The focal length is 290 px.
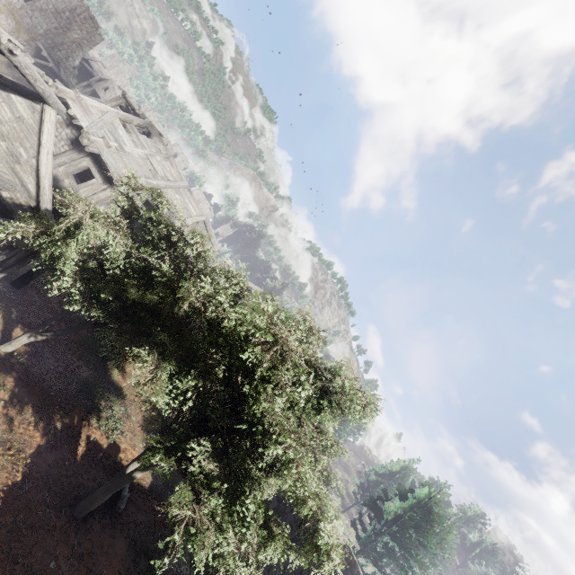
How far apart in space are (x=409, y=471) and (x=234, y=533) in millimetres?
41738

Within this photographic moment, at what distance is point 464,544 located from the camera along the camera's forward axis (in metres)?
78.1

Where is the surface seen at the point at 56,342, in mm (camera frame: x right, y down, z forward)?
(-10109, 2414, 12562)

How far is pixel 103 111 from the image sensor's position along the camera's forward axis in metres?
15.7

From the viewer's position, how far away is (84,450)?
31.2 ft

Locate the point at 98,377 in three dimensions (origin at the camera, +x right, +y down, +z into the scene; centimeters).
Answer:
(-818, 390, 1243)

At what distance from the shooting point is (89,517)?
311 inches

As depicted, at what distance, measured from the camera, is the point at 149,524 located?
941 cm

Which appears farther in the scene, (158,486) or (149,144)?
(149,144)

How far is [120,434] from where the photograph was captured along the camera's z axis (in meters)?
11.4

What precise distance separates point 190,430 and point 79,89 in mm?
61036

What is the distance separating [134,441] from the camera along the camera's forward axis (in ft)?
38.8

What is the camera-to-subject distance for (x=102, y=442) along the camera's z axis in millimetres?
10328

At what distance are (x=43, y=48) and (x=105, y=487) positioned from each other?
33471 millimetres

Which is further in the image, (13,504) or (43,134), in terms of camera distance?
(43,134)

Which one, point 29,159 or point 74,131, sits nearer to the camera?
point 29,159

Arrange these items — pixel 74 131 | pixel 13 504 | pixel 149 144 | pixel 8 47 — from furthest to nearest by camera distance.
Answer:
1. pixel 149 144
2. pixel 74 131
3. pixel 8 47
4. pixel 13 504

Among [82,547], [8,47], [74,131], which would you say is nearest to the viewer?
[82,547]

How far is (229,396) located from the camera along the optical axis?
8766mm

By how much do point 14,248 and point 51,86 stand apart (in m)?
8.57

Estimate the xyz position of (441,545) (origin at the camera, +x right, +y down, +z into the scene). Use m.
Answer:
(14.23, 23.85, 26.55)

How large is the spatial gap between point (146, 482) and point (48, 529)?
4.29 m

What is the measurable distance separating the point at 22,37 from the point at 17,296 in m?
24.3
